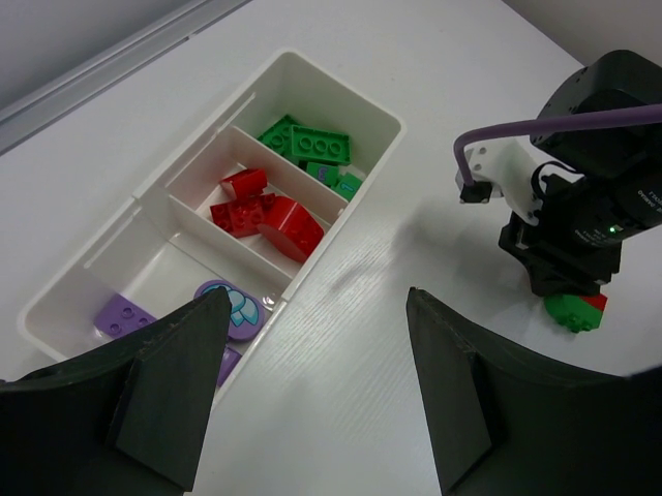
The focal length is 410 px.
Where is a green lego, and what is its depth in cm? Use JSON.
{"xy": [316, 145], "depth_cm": 39.8}
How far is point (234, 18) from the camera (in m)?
0.491
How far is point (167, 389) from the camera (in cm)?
9.7
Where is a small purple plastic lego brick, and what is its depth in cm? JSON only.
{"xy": [120, 317], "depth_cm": 33.9}
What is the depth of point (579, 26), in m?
0.582
